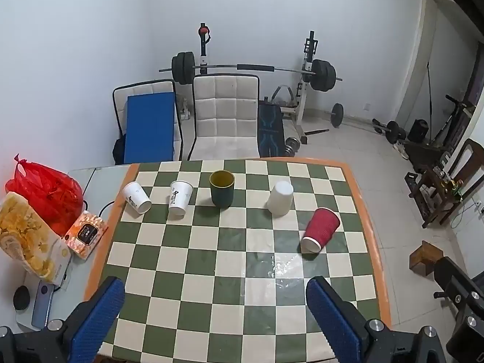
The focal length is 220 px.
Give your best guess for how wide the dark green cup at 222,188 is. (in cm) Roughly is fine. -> Around 6 centimetres.
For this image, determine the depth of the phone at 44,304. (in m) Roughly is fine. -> Around 0.50 metres.
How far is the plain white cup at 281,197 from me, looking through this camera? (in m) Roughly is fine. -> Around 0.61 metres.
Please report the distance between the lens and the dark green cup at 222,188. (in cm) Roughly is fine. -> Around 60 centimetres.
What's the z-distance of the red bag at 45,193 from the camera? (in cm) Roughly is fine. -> Around 55 centimetres.
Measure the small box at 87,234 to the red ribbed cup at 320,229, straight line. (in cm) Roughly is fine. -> Around 66 centimetres.
